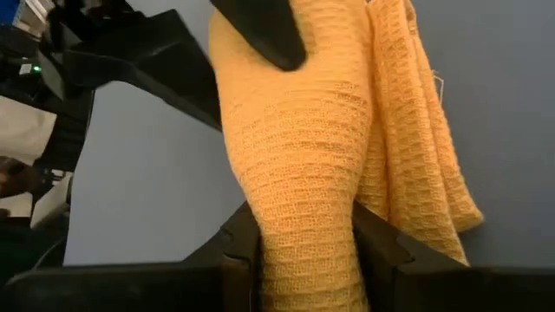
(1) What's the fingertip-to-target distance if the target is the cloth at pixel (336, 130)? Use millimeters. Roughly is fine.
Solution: 42
